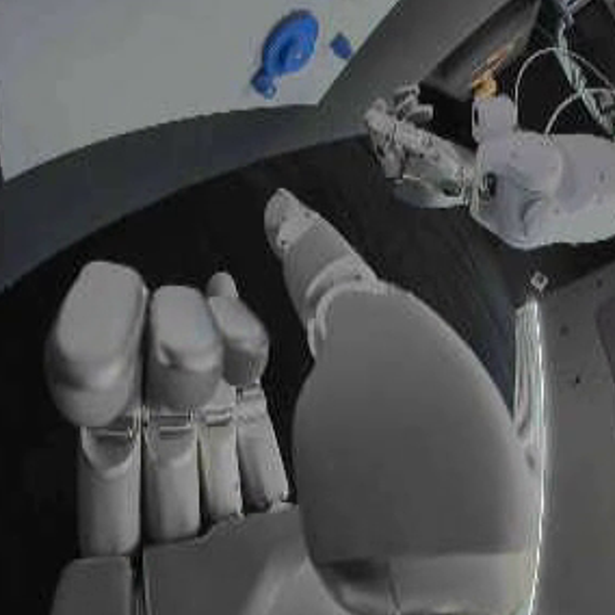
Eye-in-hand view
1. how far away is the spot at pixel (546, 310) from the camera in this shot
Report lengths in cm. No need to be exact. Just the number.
226
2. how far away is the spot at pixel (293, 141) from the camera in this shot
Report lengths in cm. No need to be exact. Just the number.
49
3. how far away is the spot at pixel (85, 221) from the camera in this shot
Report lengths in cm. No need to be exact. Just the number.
24
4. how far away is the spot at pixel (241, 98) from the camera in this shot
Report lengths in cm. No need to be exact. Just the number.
27
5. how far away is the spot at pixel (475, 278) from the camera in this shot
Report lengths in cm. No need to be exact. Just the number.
195
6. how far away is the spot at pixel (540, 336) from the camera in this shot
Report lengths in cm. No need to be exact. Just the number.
211
